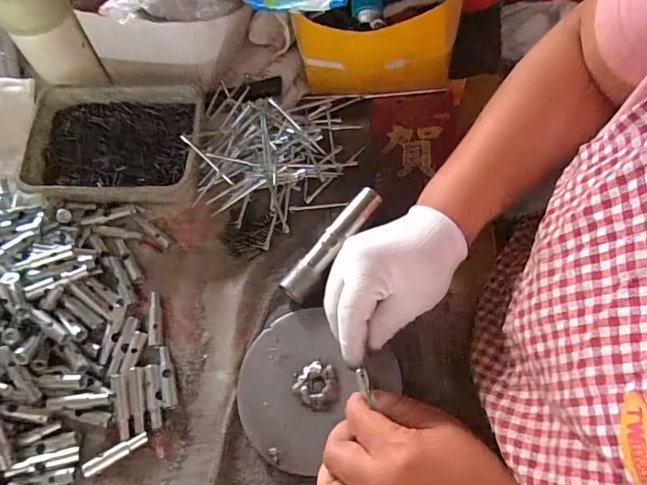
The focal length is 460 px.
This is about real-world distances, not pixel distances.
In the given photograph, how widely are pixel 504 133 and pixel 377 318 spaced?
0.181 m

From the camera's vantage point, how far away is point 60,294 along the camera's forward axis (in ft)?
1.356

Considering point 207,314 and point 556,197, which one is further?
point 207,314

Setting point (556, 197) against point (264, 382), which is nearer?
point (556, 197)

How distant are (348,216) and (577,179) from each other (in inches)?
7.63

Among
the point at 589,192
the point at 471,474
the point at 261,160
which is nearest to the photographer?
the point at 589,192

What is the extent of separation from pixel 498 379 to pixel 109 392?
0.298 meters

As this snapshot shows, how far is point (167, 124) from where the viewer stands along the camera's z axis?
19.35 inches

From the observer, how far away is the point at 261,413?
364 mm

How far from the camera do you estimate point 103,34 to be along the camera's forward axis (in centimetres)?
48.3

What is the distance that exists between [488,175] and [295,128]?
19.9cm

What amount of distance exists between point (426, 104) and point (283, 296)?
0.856ft

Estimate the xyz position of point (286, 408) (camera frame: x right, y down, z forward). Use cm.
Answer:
(-2.9, 13.0, 36.4)

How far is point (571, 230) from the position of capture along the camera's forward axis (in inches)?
10.19

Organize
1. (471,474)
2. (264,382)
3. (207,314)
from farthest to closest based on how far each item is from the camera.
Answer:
(207,314), (264,382), (471,474)

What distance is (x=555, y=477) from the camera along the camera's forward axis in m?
0.244

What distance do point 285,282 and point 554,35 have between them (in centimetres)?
30.1

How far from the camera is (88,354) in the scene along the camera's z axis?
40.0cm

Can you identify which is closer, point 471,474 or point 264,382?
point 471,474

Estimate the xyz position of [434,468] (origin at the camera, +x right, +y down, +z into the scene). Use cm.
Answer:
(6.9, 13.9, 28.4)

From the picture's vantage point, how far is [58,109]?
19.48 inches

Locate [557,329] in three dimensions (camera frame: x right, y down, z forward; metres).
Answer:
(0.129, 0.048, 0.253)

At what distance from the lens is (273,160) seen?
466 mm
